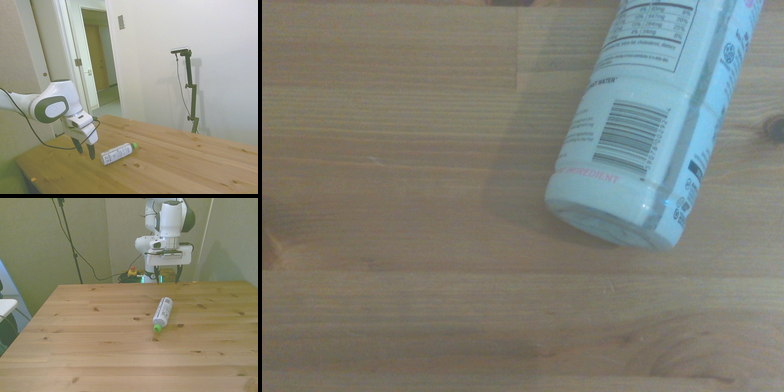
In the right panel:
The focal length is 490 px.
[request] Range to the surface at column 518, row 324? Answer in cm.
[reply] 21.3
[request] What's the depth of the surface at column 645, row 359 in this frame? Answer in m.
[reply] 0.211
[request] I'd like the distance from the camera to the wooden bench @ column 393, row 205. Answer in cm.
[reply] 22.0
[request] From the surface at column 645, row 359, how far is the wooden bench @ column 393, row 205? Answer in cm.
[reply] 12.8
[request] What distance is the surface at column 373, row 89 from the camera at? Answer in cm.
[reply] 22.8
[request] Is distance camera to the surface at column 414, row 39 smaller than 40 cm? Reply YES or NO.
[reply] YES
